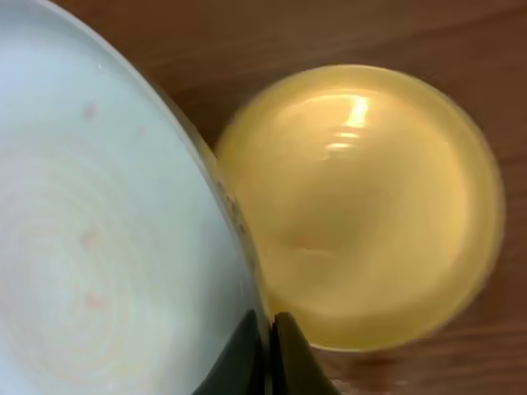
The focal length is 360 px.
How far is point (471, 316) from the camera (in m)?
0.246
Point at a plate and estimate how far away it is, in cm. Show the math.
Pixel: (357, 166)
Edge pixels: (325, 67), (413, 337)
Size in the image = sqrt((413 - 325)^2 + (337 - 67)^2) = 284 px
True size: about 18.6 cm
Distance = focal length * true size / size in the image = 360 * 18.6 / 284 = 23.6 cm
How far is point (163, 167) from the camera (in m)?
0.097
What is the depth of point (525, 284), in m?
0.239
